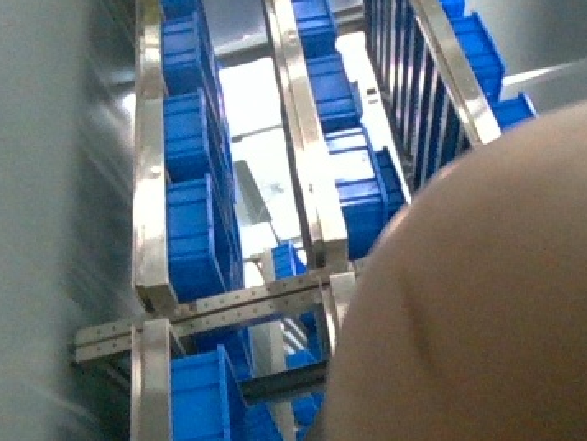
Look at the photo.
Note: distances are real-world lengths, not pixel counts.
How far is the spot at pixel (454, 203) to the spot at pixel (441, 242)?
0.6 centimetres
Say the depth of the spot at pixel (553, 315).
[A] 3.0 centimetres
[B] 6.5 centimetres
B
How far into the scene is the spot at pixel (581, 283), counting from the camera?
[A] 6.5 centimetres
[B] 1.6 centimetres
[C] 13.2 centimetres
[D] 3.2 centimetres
A
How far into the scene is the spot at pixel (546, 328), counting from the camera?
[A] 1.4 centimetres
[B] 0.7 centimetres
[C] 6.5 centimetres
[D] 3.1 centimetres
C
